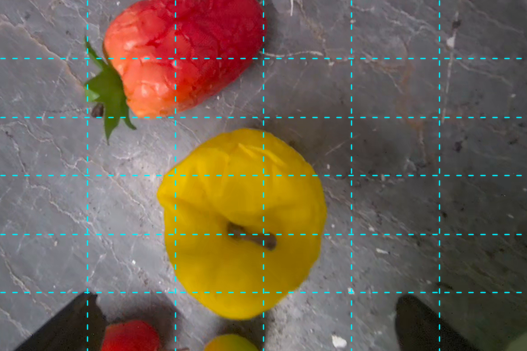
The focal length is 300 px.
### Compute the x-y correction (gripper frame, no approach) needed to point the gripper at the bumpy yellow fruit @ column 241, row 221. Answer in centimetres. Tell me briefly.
0.4 cm left and 1.4 cm up, roughly.

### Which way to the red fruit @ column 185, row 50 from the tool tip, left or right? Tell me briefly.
My answer: left.

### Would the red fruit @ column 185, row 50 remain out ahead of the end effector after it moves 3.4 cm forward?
yes

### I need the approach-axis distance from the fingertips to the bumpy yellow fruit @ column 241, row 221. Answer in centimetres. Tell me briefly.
2.0 cm more.

